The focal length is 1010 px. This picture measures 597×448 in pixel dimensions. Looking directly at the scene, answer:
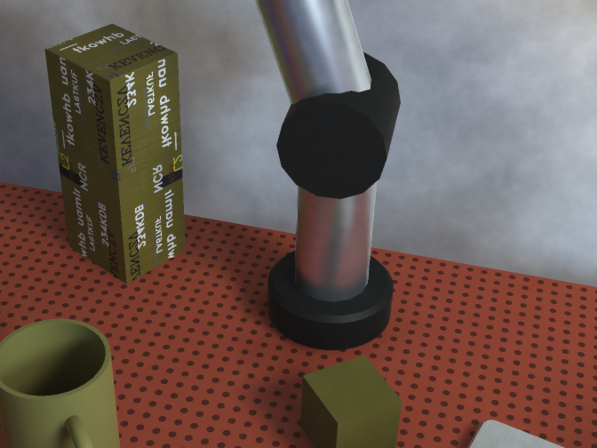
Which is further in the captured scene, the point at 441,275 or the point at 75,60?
the point at 441,275

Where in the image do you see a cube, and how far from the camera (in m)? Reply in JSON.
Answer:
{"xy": [350, 407], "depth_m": 0.665}

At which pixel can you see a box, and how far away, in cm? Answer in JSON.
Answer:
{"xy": [119, 148], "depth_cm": 76.7}

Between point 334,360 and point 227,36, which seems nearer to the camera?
point 334,360

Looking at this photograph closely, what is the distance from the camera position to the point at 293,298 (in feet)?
2.55

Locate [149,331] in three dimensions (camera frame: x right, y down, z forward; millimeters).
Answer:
(-117, 84, 793)

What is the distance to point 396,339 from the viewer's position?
31.32 inches

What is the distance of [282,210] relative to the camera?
106.4 centimetres

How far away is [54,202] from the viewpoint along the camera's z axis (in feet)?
3.07

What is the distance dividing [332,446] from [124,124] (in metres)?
0.29

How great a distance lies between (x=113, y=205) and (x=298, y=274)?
0.16m

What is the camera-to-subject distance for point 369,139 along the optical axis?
67.5cm

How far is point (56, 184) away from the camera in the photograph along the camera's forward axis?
1123mm

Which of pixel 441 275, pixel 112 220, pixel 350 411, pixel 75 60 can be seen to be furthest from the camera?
pixel 441 275

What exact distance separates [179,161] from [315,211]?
0.15 meters

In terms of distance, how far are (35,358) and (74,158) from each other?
0.729 ft

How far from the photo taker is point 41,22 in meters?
1.01

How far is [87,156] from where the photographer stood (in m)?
0.80

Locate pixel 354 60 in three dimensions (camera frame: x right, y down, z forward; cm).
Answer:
(3.7, -10.9, 67.6)
